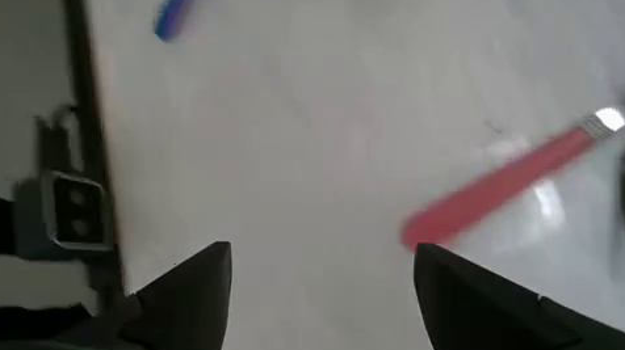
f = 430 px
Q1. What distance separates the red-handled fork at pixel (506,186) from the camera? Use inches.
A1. 8.4 inches.

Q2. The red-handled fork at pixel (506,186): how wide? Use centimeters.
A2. 1.6 centimeters.

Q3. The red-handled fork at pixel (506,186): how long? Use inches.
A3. 4.9 inches.

